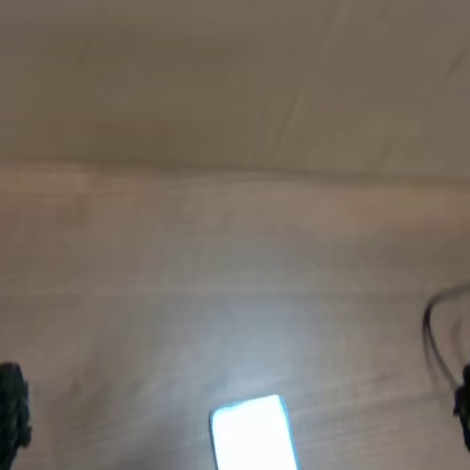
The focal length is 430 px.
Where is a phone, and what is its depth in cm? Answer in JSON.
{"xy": [250, 423], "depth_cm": 41.6}
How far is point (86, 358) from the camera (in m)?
0.429
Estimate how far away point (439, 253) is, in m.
0.551
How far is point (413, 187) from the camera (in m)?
0.594
